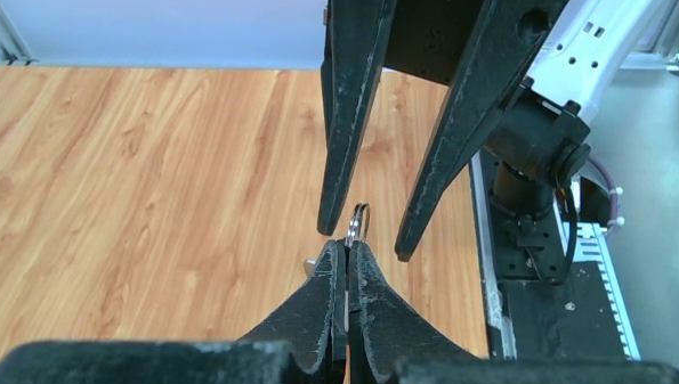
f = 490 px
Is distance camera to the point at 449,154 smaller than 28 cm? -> yes
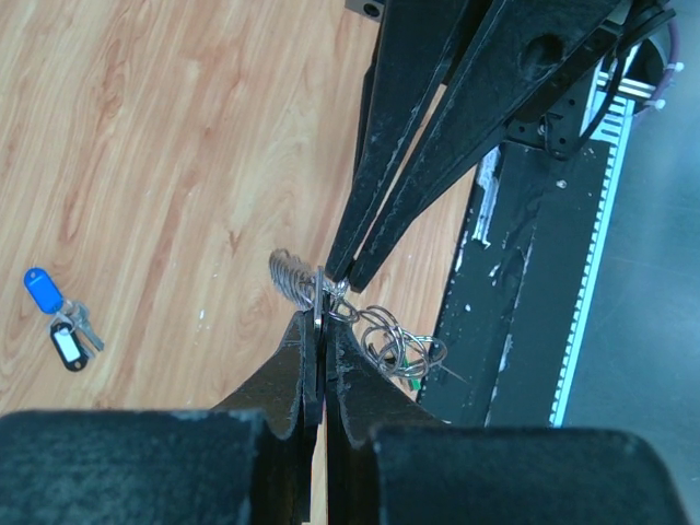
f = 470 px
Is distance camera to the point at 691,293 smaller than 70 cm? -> yes
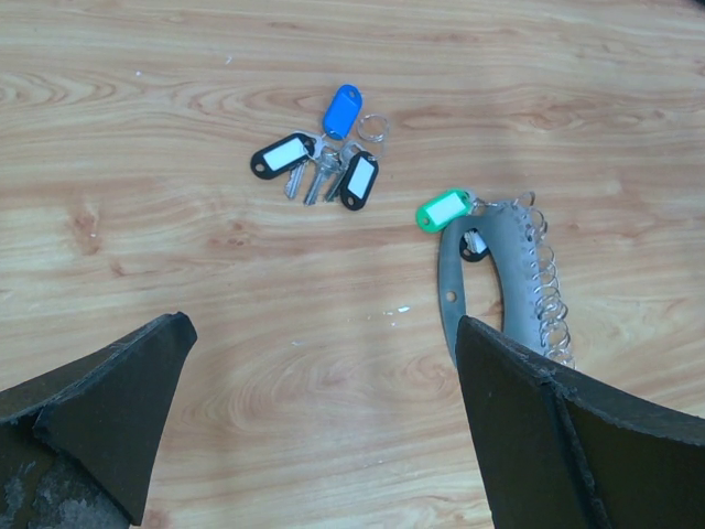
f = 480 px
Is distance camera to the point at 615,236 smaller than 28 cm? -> no
